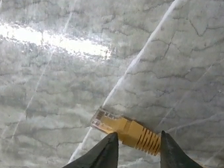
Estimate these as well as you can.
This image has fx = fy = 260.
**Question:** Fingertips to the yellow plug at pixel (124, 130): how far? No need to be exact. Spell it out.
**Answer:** One centimetre.

